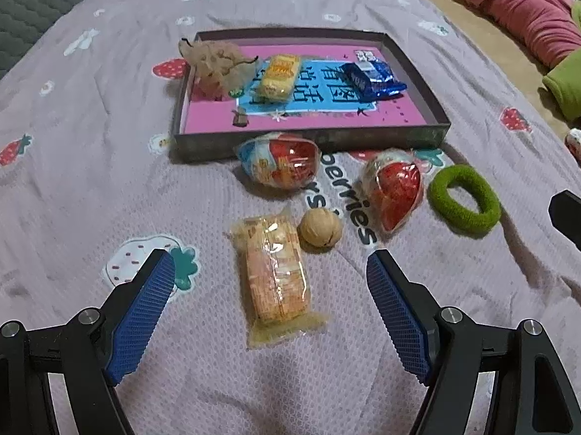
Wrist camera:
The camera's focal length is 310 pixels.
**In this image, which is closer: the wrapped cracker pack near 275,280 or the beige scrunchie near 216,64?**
wrapped cracker pack

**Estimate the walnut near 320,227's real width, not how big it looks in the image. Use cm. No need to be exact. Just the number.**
3

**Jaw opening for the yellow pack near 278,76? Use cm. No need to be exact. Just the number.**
4

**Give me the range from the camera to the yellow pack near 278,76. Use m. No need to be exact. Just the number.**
0.34

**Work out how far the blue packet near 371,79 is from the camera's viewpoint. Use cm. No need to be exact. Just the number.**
36

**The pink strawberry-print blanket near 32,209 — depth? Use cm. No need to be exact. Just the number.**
24

